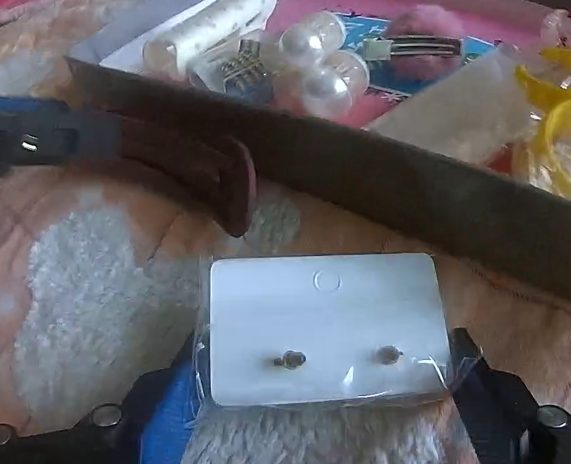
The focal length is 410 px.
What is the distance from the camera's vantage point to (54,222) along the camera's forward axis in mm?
161

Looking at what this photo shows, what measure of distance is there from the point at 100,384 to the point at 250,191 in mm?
81

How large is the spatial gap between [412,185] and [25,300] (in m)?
0.154

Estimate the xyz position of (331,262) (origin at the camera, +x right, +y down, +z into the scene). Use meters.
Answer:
(0.013, 0.008, 0.109)

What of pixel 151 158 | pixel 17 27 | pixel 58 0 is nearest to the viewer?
pixel 151 158

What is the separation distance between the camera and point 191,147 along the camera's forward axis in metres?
0.139

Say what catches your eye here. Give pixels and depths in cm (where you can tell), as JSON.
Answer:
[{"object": "clear bag", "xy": [329, 328]}, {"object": "pink pompom clip", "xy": [425, 29], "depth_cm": 16.1}]

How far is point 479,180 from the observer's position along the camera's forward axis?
9.4cm

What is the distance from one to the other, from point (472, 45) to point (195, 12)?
187 mm

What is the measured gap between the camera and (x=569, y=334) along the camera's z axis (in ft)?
0.324

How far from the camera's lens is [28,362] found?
12.5 cm

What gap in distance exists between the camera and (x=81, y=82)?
0.185 metres

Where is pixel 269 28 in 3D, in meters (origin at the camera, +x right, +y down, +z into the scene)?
(-0.013, -0.134, 0.244)

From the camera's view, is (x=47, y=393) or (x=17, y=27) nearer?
(x=47, y=393)

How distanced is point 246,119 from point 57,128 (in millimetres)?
65

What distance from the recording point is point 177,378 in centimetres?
9.1

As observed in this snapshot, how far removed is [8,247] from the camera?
0.522 feet

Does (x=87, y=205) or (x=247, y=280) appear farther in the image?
(x=87, y=205)
